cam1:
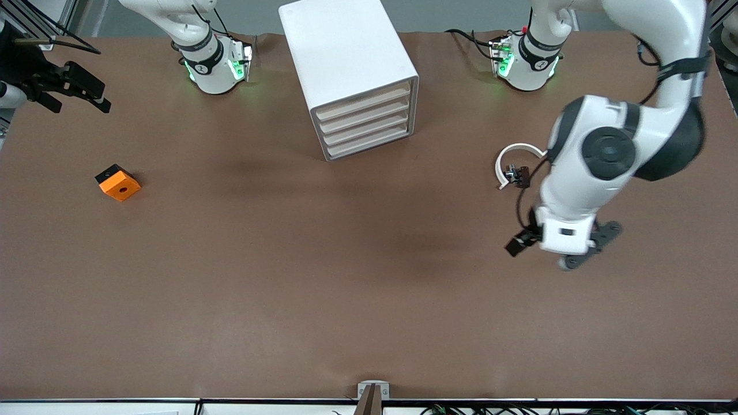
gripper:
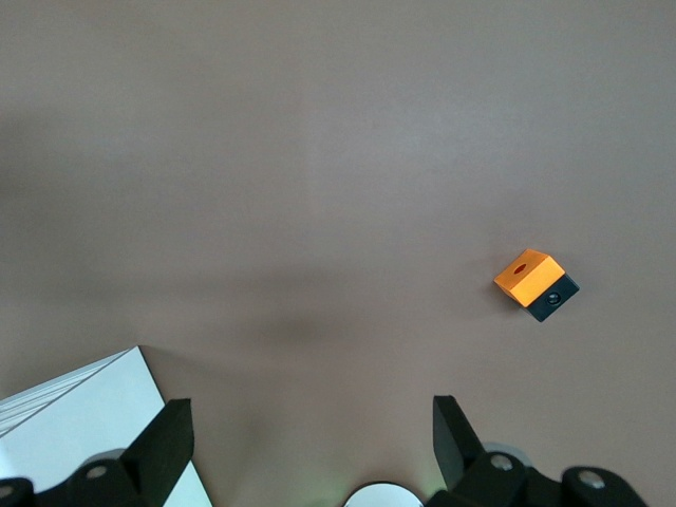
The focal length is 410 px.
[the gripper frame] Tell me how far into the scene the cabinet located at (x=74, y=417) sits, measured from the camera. It's 496 millimeters away.
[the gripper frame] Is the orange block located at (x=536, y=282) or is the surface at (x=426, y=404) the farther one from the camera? Probably the surface at (x=426, y=404).
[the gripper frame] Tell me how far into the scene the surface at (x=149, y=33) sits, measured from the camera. The depth is 600 millimeters.
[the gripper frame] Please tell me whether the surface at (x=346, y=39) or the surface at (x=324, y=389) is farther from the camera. The surface at (x=324, y=389) lies farther out.
